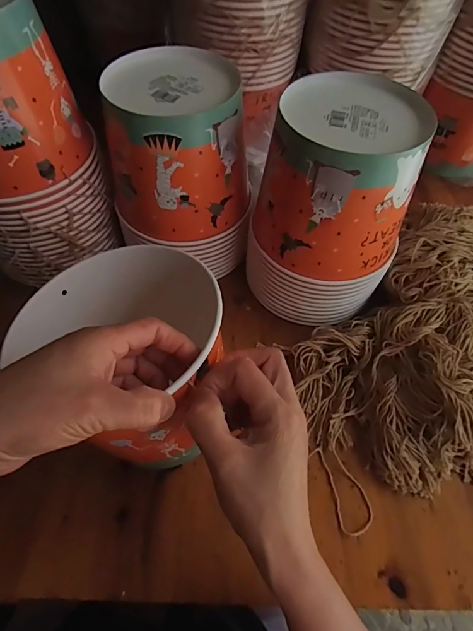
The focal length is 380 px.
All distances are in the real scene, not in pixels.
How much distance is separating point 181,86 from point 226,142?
7.2 cm

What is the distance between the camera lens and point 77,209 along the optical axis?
406mm

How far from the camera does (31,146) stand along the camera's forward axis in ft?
1.103

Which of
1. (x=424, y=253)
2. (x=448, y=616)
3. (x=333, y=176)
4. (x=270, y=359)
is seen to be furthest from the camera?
(x=448, y=616)

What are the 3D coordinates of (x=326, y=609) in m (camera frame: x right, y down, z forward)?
(0.053, 0.172, 0.222)

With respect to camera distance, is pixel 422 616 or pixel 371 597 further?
pixel 422 616

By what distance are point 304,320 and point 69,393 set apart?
300 mm

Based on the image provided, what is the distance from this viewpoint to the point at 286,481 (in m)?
0.220

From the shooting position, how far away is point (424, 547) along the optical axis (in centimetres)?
32.9

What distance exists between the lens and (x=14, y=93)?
306mm

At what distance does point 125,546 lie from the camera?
328 mm

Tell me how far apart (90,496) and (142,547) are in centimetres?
6.5

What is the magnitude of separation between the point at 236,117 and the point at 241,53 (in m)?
0.148

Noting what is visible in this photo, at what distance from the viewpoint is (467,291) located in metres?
0.404

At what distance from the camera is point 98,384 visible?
19.8 cm

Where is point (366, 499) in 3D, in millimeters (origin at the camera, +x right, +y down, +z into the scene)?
(119, 169, 349)

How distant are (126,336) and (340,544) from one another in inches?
10.47

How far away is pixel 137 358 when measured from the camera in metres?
0.260

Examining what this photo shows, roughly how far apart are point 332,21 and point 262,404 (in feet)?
1.535

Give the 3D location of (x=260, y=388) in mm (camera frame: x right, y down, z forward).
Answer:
(15, 45, 234)

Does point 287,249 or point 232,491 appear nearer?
point 232,491

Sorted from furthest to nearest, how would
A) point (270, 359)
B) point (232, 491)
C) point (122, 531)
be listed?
point (122, 531) > point (270, 359) > point (232, 491)

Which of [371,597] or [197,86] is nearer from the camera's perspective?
[371,597]
